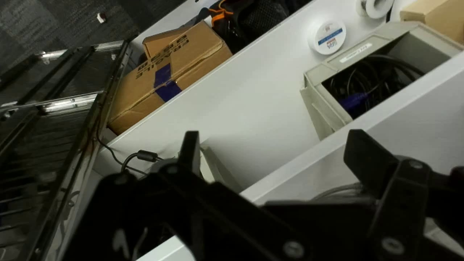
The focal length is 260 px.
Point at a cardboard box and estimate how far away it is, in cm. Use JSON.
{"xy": [197, 52], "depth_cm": 64.1}
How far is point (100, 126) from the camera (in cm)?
58.6
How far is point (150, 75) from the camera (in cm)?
71.3
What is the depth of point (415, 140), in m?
0.248
